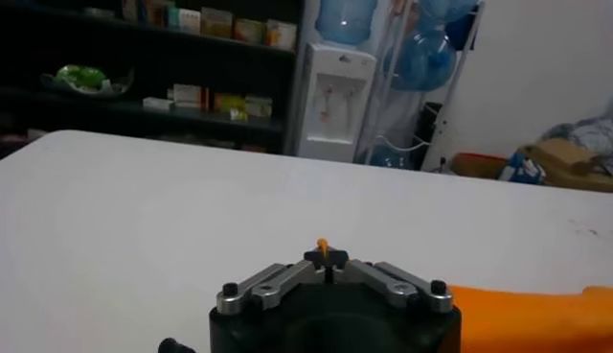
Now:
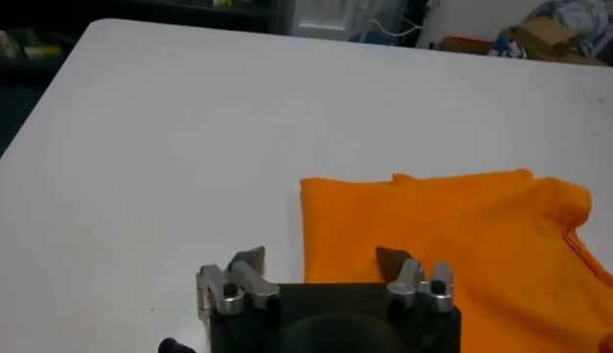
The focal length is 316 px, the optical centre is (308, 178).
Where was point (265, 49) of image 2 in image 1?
[206, 162]
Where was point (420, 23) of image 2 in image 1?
[429, 140]
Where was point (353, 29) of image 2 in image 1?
[360, 143]
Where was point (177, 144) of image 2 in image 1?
[31, 261]
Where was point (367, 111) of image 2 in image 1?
[283, 234]
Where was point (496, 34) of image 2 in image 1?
[511, 151]
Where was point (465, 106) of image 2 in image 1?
[411, 233]
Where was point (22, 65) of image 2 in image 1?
hidden
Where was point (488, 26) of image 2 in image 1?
[501, 144]
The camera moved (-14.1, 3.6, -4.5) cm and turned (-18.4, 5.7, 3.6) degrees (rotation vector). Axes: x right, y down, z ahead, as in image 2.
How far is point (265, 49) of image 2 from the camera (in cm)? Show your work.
In image 1: (206, 162)
Lens distortion: small
With the camera's turn undone = (206, 162) rotated by (18.4, -5.7, -3.6) degrees = (157, 60)
Shift in x = 157 - 265 = -108 px
Pixels from centre = 157 - 308 = -151 px
Depth = (focal length * move right - pixels from centre * move ahead) / shift = (316 * (-14.1) - (-151) * (-4.5)) / (-108) = (-4455.6 - 679.5) / (-108) = -5135.1 / (-108) = 47.5 cm
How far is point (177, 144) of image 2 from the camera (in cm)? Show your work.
In image 1: (31, 261)
Lens distortion: small
With the camera's turn undone = (31, 261) rotated by (18.4, -5.7, -3.6) degrees = (-13, 180)
Shift in x = -13 - 177 = -190 px
Pixels from centre = -13 - 308 = -321 px
Depth = (focal length * move right - pixels from centre * move ahead) / shift = (316 * (-14.1) - (-321) * (-4.5)) / (-190) = (-4455.6 - 1444.5) / (-190) = -5900.1 / (-190) = 31.1 cm
